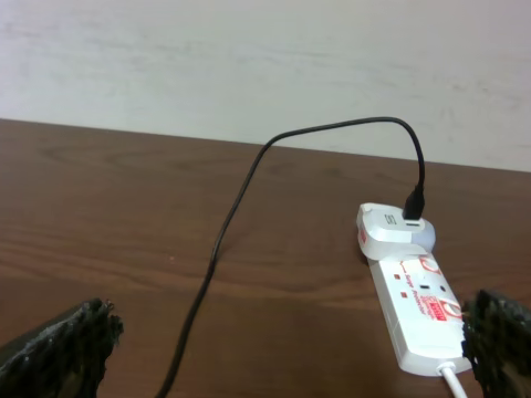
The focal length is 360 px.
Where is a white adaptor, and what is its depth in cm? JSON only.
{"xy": [397, 239], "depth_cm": 32.9}
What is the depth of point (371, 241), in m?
0.333
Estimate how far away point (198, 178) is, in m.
0.498
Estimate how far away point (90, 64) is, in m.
0.565
